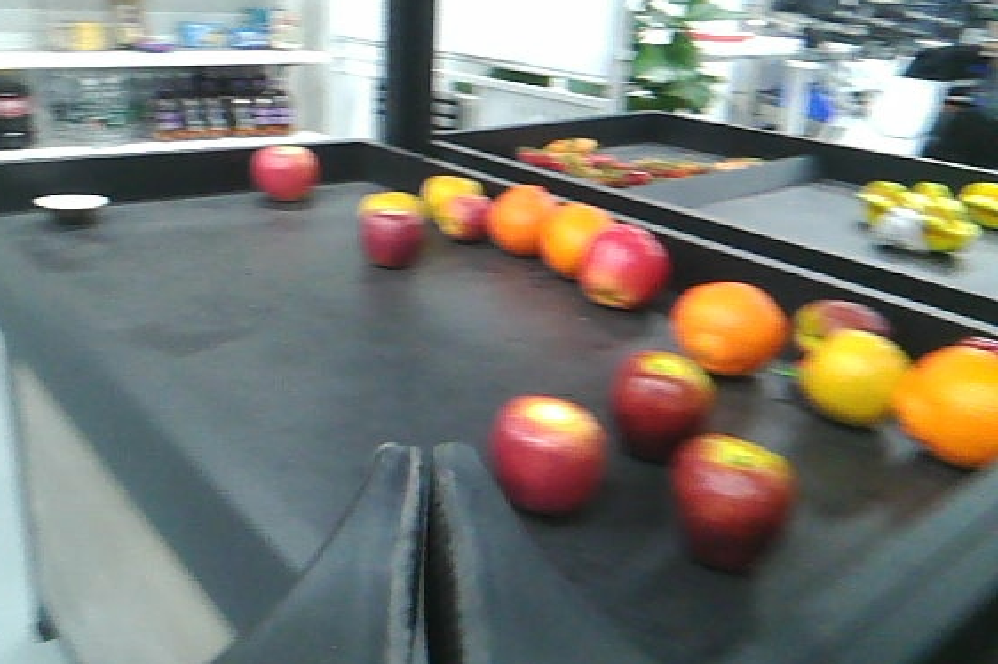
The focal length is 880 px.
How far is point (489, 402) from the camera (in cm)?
77.5
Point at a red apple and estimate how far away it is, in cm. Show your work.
Pixel: (546, 439)
Opposite edges: (548, 396), (548, 513)
Size in the image = 513 - 396 = 117 px
True size ≈ 7.9 cm
Distance from the camera = focal length * true size / size in the image = 880 * 7.9 / 117 = 59.4 cm
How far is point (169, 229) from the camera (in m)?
1.215
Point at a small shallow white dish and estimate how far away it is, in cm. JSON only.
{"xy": [68, 208], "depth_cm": 117.7}
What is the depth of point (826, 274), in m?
1.041
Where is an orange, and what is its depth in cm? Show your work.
Pixel: (727, 324)
Opposite edges: (692, 288), (766, 362)
Size in the image = sqrt((766 - 692)^2 + (362 - 288)^2) = 105 px
True size ≈ 9.7 cm
Distance from the camera = focal length * true size / size in the image = 880 * 9.7 / 105 = 81.3 cm
